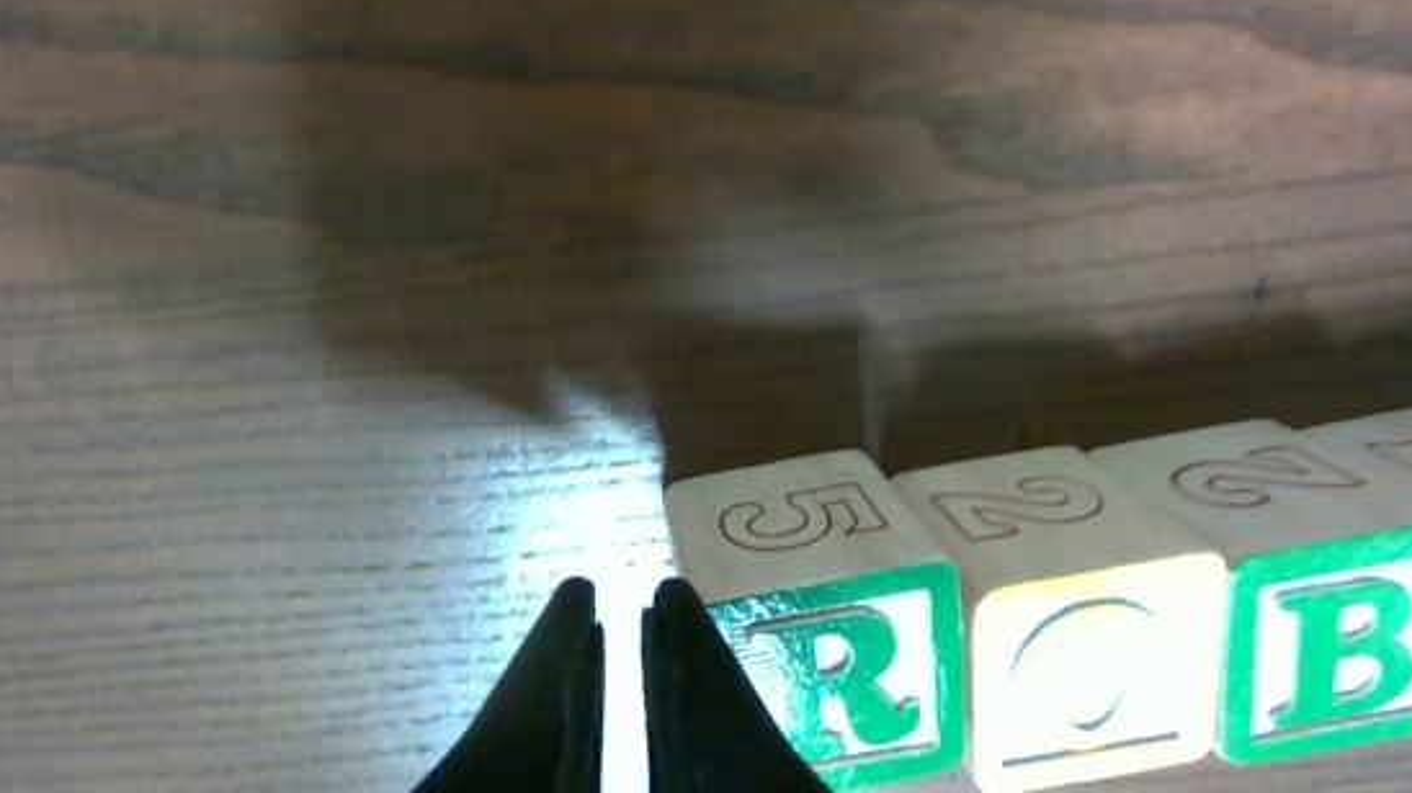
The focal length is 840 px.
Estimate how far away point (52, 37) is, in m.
0.099
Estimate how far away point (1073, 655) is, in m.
0.097
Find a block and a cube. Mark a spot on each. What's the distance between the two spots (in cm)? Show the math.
Block: at (1093, 583), depth ≈ 9.4 cm
Cube: at (1317, 521), depth ≈ 9.9 cm
Offset in the image plane ≈ 3.0 cm
Depth offset = 9.9 − 9.4 = 0.5 cm
Straight-line distance = √(offset in the image plane² + depth offset²) = √(3.0² + 0.5²) = 3.0 cm
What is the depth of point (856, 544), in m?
0.098
